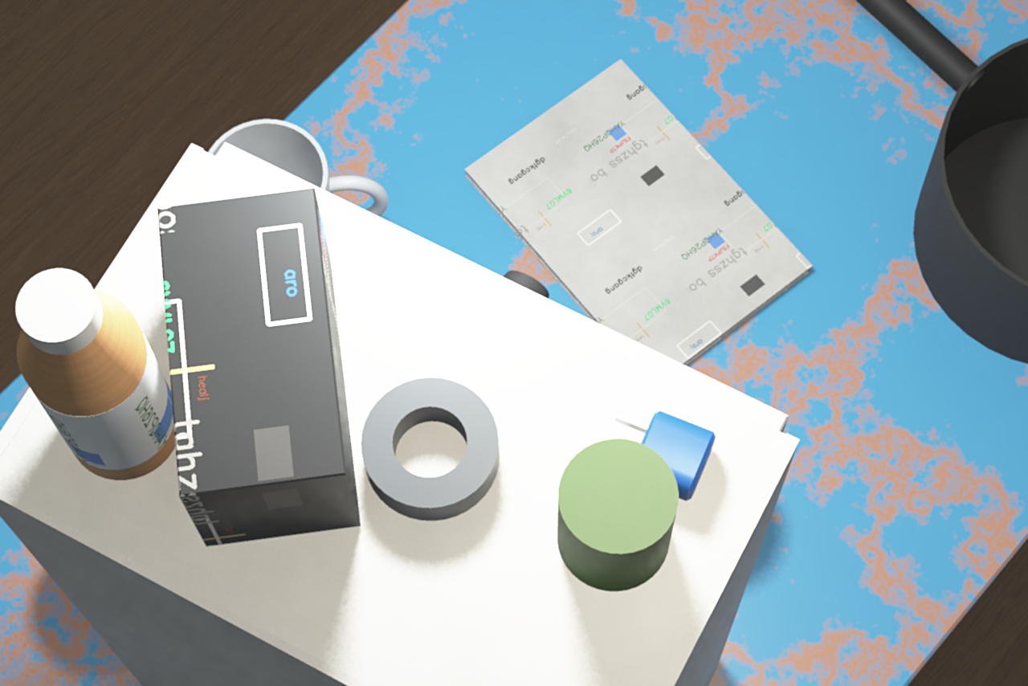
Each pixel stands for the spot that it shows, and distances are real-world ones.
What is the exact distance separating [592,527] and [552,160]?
2.124 feet

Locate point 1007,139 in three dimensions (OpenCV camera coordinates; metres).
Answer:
(0.350, -0.144, 1.434)

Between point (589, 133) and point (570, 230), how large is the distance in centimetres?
7.7

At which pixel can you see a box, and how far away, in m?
[256,368], 0.821 m

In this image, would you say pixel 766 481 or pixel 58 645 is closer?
pixel 766 481

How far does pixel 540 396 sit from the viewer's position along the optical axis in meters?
0.892

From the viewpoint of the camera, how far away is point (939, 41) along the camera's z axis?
1.331 metres

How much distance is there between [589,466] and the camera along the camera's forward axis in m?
0.818

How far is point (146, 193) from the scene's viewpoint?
225.2 centimetres

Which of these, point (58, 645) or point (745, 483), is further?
point (58, 645)

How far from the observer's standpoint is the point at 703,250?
139.6 cm

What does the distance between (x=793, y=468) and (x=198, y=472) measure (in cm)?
62.7

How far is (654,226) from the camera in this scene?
1.404 m

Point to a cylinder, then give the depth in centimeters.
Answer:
(616, 514), 81.1 centimeters

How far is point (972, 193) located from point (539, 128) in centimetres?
30.7

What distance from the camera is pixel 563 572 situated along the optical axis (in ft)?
2.827

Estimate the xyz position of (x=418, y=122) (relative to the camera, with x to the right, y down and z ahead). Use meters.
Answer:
(-0.068, -0.158, 1.449)

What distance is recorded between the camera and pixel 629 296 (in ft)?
4.541

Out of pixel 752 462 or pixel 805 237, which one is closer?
pixel 752 462
